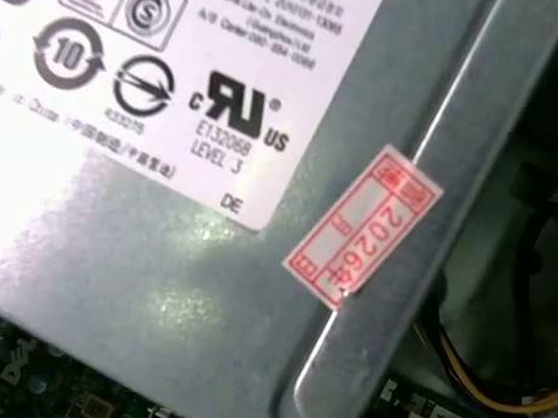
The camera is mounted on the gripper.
Someone facing the camera is told to glance toward the metal cover at <167, 296>. With 12 o'clock straight ahead, should they glance nearer 3 o'clock or 9 o'clock?
A) 3 o'clock
B) 9 o'clock
A
Which vertical rule-of-thirds line is the metal cover at <167, 296> farther from: left or right?
A) right
B) left
A
